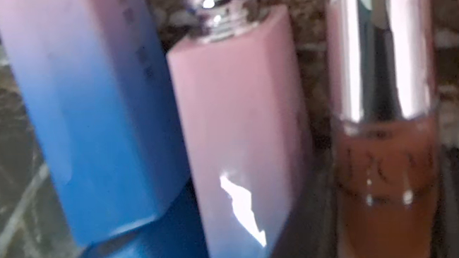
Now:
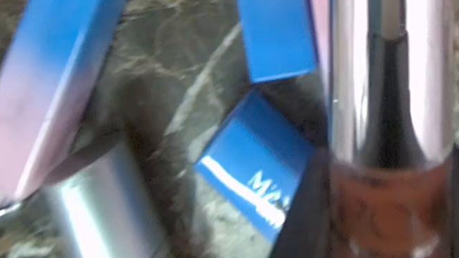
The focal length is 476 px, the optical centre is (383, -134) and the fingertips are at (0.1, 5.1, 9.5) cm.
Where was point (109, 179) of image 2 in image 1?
out of view
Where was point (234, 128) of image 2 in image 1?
out of view
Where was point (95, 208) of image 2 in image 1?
out of view
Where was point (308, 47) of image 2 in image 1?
[145, 188]
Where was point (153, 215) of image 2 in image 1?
out of view
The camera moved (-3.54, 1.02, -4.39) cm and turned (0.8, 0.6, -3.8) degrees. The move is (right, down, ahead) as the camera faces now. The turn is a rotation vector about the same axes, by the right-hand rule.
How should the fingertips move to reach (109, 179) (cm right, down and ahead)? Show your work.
Same point in image 1: out of view, so can't triangulate
Depth ~ 13.8 cm
Right of the camera ~ -8.0 cm
Down from the camera ~ 8.5 cm
Offset = (right, down, depth) - fingertips = (-8.0, 8.5, 13.8) - (0.1, 5.1, 9.5) = (-8.1, 3.4, 4.3) cm
Between the fingers? no
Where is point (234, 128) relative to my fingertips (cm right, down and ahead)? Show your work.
Same point in image 1: out of view, so can't triangulate
Depth ~ 13.6 cm
Right of the camera ~ -4.3 cm
Down from the camera ~ 7.0 cm
Offset = (right, down, depth) - fingertips = (-4.3, 7.0, 13.6) - (0.1, 5.1, 9.5) = (-4.4, 1.9, 4.1) cm
Between the fingers? no
